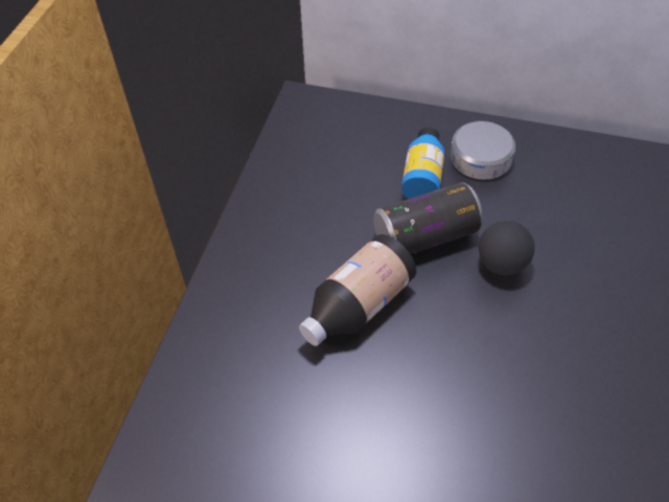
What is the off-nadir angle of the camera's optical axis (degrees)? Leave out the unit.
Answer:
37
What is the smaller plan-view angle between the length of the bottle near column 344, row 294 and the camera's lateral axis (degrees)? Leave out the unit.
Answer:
47
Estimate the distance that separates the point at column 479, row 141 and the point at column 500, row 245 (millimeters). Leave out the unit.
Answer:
198
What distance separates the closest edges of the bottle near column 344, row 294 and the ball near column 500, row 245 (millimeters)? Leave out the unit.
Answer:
84
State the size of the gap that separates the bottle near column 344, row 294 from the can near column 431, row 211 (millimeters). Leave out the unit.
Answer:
4
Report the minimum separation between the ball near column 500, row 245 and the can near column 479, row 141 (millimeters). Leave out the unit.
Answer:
107
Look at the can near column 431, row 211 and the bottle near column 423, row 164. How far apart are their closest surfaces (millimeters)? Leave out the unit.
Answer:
11
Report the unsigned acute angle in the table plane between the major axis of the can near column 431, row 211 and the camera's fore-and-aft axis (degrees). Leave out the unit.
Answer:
70
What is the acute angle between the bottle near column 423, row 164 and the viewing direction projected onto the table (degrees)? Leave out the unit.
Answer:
12
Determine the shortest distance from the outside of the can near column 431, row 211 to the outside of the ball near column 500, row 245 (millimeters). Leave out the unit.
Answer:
10
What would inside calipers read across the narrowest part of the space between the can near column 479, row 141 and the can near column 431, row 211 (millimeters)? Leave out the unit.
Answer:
55
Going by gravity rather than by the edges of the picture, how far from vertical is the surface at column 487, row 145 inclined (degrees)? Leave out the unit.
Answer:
90
